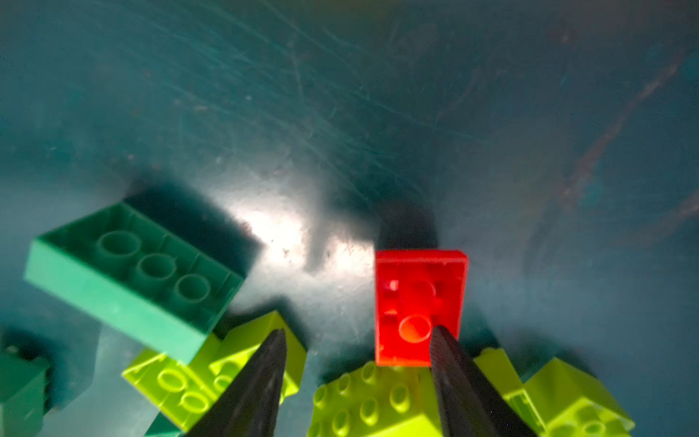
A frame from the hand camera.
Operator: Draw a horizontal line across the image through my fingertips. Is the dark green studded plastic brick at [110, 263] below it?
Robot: No.
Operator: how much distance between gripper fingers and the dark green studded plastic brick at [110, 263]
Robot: Approx. 93 mm.
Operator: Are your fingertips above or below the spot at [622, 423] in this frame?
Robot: Above.
